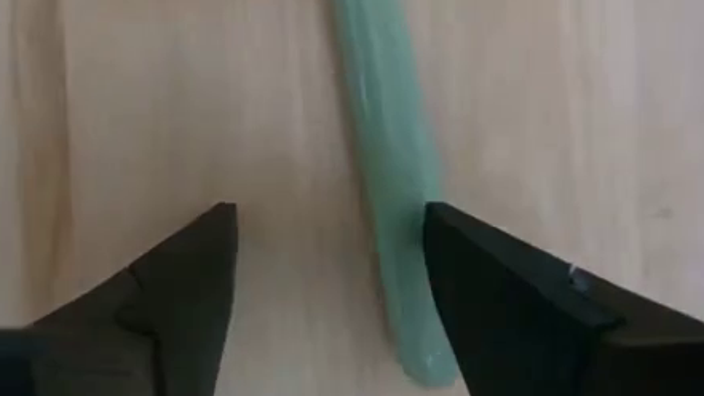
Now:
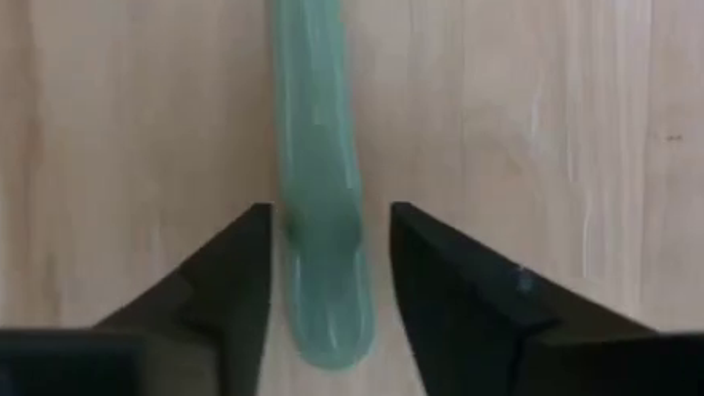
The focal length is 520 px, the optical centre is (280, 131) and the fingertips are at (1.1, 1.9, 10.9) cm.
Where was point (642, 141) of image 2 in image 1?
[636, 213]
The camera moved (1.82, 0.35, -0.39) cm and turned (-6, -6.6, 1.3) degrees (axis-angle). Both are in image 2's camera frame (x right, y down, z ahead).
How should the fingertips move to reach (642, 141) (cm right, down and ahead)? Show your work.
Match in image 1: (636, 213)
Lens distortion: small
Corrected for the turn = (636, 213) rotated by (6, 6.6, -1.3) degrees = (729, 153)
Disparity in x = 729 - 642 = 87 px
Pixels from centre = 729 - 280 = 449 px
Depth = (focal length · move right - pixels from centre · move ahead) / disparity = (520 · 1.82 - 449 · (-0.39)) / 87 = (946.4 - (-175.11)) / 87 = 1121.51 / 87 = 12.9 cm
Right of the camera = (x - centre x) · depth / focal length = (642 - 280) · 12.9 / 520 = 9.0 cm
Down from the camera = (y - centre y) · depth / focal length = (141 - 131) · 12.9 / 520 = 0.2 cm
Offset = (right, down, depth) - fingertips = (9.0, 0.2, 12.9) - (1.1, 1.9, 10.9) = (7.9, -1.7, 2.0) cm
If I closed now, would that point be between the fingertips? no
